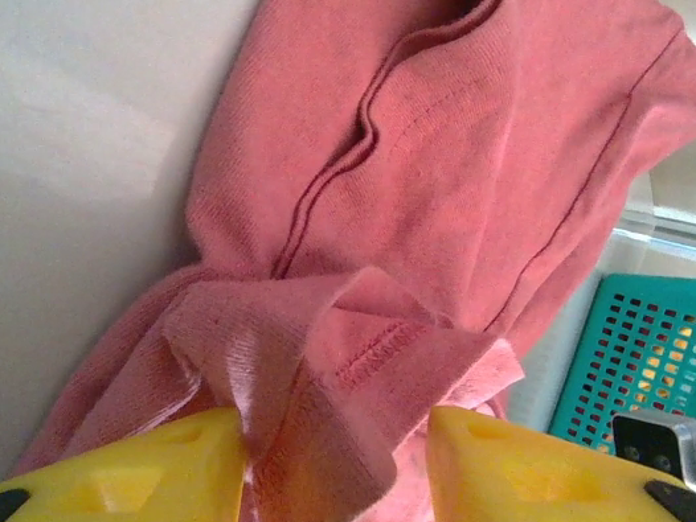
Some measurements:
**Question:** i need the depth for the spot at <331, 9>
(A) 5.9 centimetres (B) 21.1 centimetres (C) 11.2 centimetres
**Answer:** (C) 11.2 centimetres

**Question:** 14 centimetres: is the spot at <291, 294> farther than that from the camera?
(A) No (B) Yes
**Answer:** (A) No

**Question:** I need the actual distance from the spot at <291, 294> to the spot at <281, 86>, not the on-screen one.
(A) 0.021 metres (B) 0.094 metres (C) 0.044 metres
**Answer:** (C) 0.044 metres

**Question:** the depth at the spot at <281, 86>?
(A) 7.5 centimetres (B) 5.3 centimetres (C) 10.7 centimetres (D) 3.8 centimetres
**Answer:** (C) 10.7 centimetres

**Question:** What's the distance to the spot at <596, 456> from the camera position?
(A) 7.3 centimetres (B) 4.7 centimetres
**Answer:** (A) 7.3 centimetres

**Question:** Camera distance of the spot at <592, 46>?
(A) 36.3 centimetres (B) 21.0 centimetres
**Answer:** (B) 21.0 centimetres

